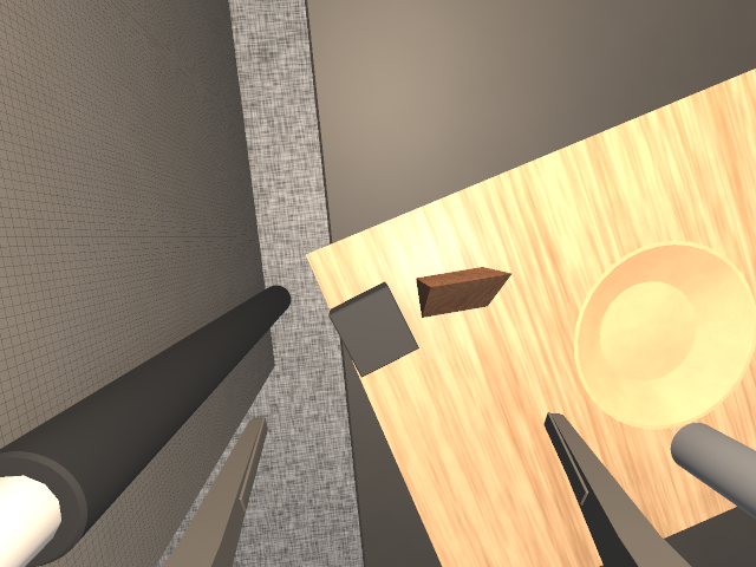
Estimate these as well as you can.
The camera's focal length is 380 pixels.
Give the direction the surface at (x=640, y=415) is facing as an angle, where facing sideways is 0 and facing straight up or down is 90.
Approx. 56 degrees
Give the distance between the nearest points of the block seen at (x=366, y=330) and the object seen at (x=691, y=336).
Approx. 11 centimeters
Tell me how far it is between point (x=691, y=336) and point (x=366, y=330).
Approx. 26 centimeters
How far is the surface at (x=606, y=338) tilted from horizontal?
Approx. 1 degree
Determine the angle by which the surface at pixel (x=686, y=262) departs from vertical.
Approx. 56 degrees
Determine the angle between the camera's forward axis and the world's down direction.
Approx. 8 degrees
